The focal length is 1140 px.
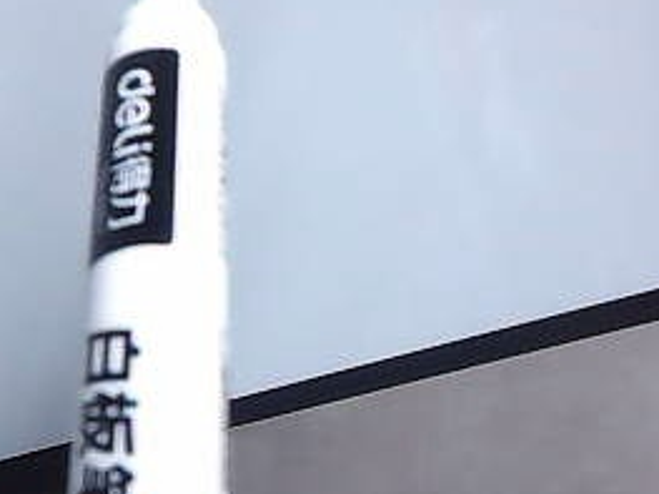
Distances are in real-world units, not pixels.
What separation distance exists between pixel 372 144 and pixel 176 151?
1.035 ft

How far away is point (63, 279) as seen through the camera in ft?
1.57

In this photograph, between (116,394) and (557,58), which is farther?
(557,58)

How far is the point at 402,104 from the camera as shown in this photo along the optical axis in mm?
423

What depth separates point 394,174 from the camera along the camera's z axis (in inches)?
17.41

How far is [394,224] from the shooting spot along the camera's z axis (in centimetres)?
45.8

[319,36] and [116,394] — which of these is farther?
[319,36]

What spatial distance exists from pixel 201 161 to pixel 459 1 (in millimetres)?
291

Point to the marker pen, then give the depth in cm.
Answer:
(144,369), 10.7 cm

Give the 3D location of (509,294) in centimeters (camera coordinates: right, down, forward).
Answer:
(7.5, 2.0, 48.3)

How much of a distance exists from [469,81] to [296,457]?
369 mm

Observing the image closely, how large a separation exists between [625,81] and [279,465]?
1.295 feet

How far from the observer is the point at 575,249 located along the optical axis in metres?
0.47

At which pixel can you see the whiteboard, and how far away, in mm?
(489,116), 427 mm

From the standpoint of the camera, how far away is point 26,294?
0.48m

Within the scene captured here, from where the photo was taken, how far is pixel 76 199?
1.479 feet

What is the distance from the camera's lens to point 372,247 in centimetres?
46.6

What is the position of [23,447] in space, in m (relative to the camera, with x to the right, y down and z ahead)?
(-0.150, 0.099, 0.549)
